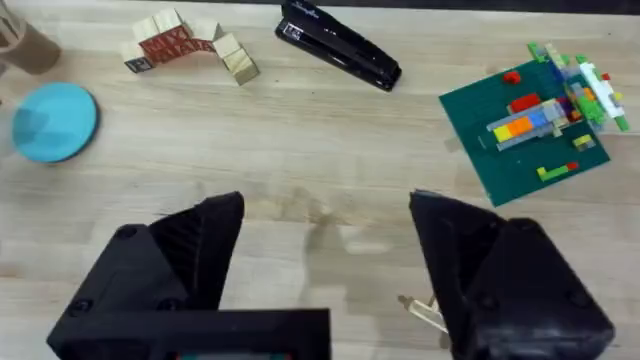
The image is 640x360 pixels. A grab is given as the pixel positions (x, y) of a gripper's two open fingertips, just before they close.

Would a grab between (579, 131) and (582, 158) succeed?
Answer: Yes

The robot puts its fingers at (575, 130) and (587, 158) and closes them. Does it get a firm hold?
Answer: Yes

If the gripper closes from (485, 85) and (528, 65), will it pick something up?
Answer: Yes

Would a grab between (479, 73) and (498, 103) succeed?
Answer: No

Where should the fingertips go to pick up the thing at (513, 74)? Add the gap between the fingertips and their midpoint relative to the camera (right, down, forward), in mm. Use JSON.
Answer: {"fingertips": [[506, 91], [515, 66]], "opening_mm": 39, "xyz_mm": [248, -128, 486]}

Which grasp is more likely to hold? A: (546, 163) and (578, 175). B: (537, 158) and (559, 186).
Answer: B

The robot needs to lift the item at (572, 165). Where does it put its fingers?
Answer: [[551, 159], [560, 185]]

